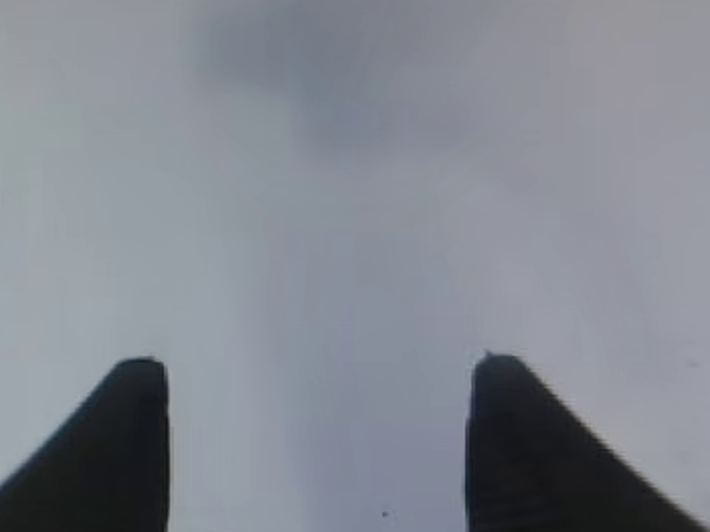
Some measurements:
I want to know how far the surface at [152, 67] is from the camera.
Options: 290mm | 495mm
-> 290mm
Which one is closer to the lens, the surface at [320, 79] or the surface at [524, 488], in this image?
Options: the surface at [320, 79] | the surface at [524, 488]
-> the surface at [524, 488]
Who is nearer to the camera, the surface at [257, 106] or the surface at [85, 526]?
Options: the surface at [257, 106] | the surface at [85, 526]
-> the surface at [85, 526]
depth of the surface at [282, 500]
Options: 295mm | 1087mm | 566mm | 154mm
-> 295mm
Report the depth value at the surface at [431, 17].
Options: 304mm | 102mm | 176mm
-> 304mm
